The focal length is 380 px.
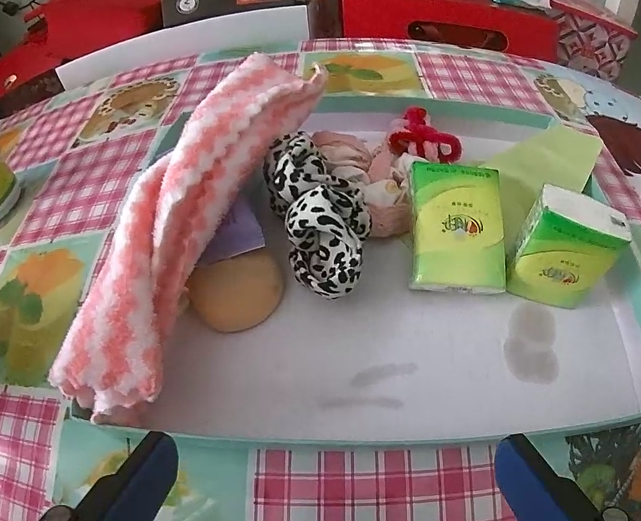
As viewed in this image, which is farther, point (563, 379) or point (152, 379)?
point (563, 379)

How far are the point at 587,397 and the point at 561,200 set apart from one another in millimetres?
96

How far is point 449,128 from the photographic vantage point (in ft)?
0.866

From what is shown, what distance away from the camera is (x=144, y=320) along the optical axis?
0.134 metres

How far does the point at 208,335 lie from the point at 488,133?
24.2cm

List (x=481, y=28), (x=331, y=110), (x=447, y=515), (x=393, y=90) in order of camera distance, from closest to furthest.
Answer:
(x=447, y=515) < (x=331, y=110) < (x=393, y=90) < (x=481, y=28)

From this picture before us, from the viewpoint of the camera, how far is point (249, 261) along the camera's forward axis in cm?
18.0

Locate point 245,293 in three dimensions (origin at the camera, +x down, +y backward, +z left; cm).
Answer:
(1.5, -17.5, 3.5)

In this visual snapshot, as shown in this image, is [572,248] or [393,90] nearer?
[572,248]

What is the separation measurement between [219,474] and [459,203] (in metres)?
0.163

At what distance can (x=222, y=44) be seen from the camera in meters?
0.439

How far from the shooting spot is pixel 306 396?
6.21 inches

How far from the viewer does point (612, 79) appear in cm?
49.3

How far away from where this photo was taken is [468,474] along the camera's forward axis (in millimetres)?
132

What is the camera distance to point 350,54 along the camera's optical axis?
0.361m

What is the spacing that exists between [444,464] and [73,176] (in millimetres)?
357

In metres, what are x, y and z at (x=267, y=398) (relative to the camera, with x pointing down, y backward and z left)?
(0.060, -0.158, 0.024)

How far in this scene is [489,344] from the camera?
16.5 cm

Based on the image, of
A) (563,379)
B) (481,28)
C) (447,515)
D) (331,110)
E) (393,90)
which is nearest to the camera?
(447,515)

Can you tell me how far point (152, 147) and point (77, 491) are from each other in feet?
0.855

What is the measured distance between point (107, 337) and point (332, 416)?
98 millimetres

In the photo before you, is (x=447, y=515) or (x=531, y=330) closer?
(x=447, y=515)

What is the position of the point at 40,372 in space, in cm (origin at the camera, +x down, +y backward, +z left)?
(5.9, -17.8, 17.2)
